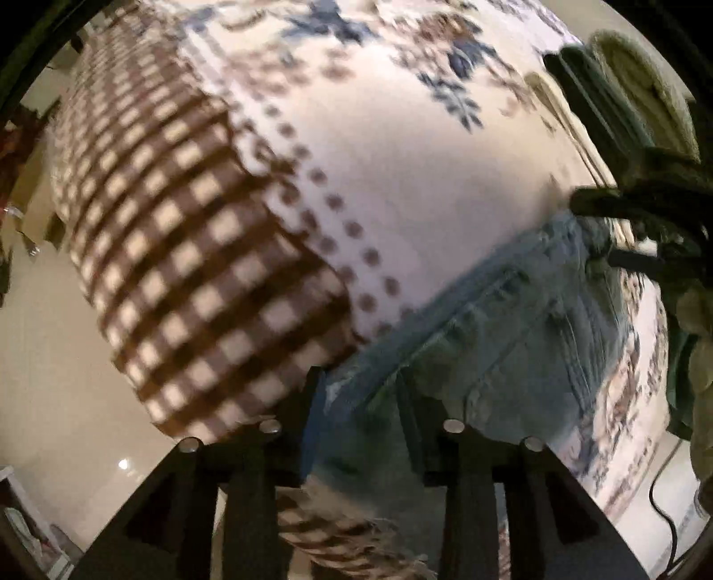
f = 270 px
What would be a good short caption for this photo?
Robot grippers handling denim clothing
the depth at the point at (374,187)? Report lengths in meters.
~0.160 metres.
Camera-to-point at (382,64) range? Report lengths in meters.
~0.170 metres.
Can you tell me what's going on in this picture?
A black gripper reaches over a pair of blue denim bottoms lying on a floral cloth with a brown checked border, while another dark gripper is at the right by the denim's far end.
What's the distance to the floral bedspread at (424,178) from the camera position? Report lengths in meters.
~0.168 metres.
